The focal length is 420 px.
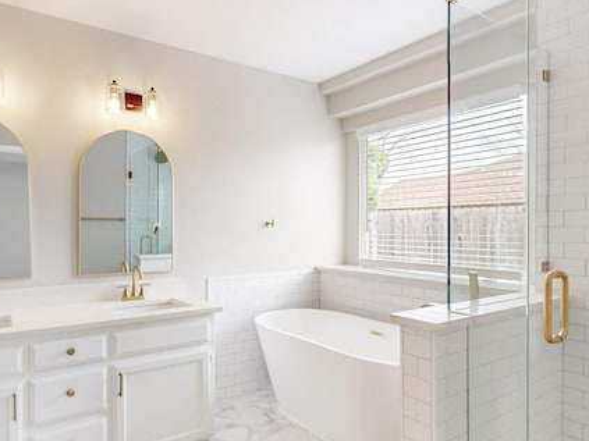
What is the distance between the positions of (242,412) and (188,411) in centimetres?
75

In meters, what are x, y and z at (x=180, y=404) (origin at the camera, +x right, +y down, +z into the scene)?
(-0.68, 1.08, 2.40)

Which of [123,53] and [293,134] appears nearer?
[123,53]

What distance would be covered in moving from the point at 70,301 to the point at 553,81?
3002 millimetres

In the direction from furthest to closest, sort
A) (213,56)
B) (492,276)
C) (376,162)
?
1. (376,162)
2. (213,56)
3. (492,276)

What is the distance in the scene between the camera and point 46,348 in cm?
200

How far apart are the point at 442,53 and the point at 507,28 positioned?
1.01 m

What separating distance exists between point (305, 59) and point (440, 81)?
104cm

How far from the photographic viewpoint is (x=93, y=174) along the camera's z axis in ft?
8.84

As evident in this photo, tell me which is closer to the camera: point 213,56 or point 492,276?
point 492,276

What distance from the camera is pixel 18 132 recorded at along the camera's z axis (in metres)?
2.43

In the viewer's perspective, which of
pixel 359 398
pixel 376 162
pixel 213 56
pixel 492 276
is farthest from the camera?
pixel 376 162

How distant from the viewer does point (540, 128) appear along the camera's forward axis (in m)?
2.17

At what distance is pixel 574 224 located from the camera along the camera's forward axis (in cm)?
209

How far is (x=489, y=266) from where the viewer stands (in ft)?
6.53

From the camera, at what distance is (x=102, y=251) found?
2.72m

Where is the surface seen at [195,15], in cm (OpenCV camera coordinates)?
(-64, -130, 265)

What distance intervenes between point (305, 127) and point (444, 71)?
125 cm

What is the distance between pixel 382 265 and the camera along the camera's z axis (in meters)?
3.77

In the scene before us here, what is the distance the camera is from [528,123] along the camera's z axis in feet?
7.00

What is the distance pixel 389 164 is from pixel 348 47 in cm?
109

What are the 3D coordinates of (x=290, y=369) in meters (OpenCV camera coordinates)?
(-0.04, 1.03, 2.89)

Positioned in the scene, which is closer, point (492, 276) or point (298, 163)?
point (492, 276)
